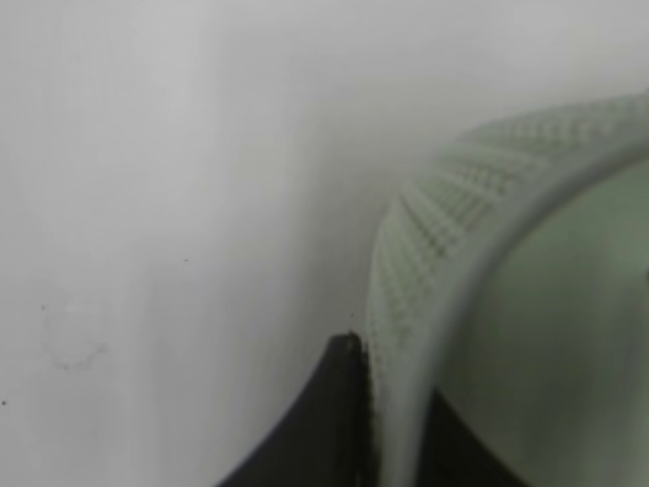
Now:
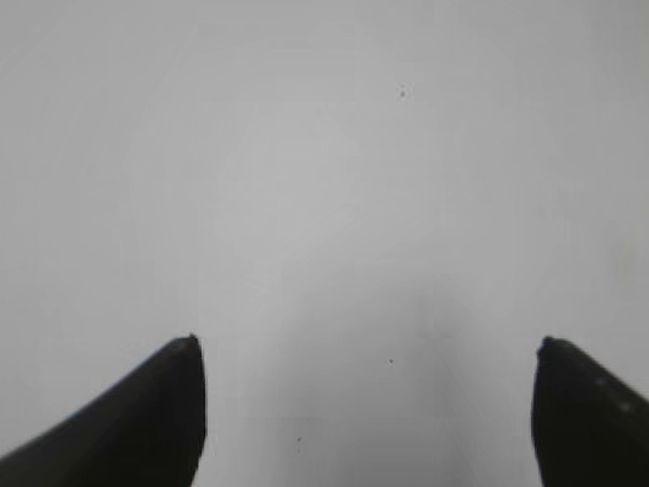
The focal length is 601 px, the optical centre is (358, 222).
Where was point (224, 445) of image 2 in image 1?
out of view
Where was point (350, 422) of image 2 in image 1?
out of view
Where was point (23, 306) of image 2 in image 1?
out of view
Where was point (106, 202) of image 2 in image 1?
out of view
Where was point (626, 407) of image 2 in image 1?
on the gripper
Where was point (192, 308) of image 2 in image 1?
out of view
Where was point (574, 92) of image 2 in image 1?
out of view
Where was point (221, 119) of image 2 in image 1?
out of view
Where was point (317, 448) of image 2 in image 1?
out of view
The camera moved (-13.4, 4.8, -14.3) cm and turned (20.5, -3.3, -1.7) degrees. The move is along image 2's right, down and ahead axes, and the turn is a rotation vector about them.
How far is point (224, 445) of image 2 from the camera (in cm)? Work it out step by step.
In image 1: out of view, so can't triangulate
Depth ≈ 30.9 cm
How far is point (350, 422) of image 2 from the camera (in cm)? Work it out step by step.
In image 1: out of view, so can't triangulate
Depth ≈ 31.1 cm
